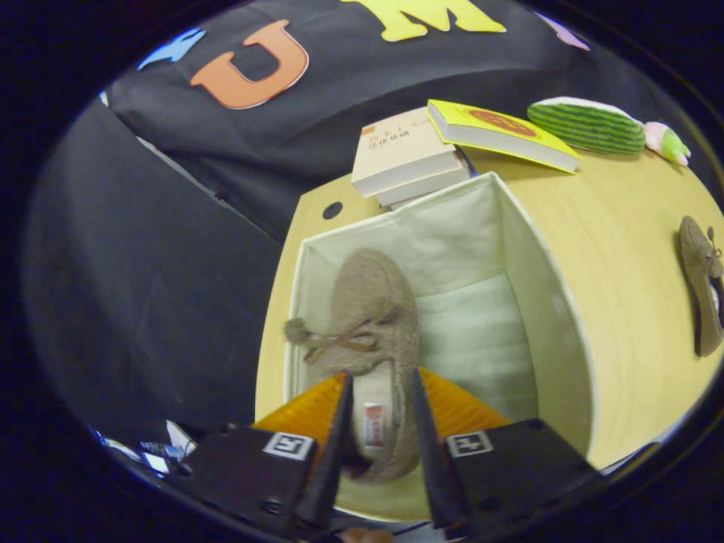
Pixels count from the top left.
Query: From the camera's point of view, is the open storage box at column 547, row 302 more than 6 centimeters away?
Options: Yes | No
Result: Yes
Query: Between the open storage box at column 547, row 302 and pixel column 219, row 233, how far is it?
Options: 158.1 centimeters | 92.5 centimeters
Result: 92.5 centimeters
Query: Say the depth of pixel column 229, row 265.
Options: 137.0 centimeters | 79.3 centimeters
Result: 79.3 centimeters
Query: How far do you reckon pixel column 474, row 314 is from pixel column 255, row 200?
Options: 81.0 centimeters | 55.5 centimeters
Result: 81.0 centimeters
Query: What's the camera's distance to pixel column 498, row 391?
Options: 19.2 centimeters | 40.1 centimeters | 27.8 centimeters | 13.3 centimeters
Result: 19.2 centimeters
